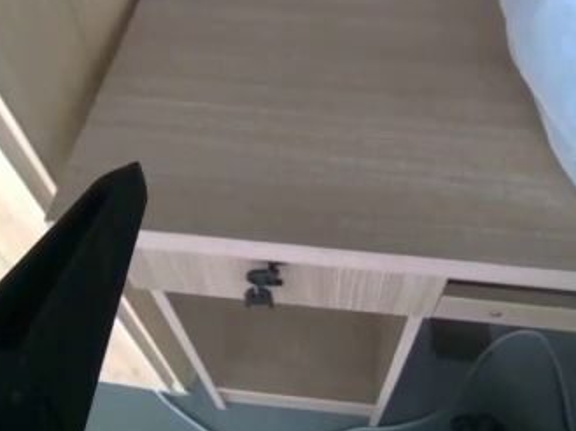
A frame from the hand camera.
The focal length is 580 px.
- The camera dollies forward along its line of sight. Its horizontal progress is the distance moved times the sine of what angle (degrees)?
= 33
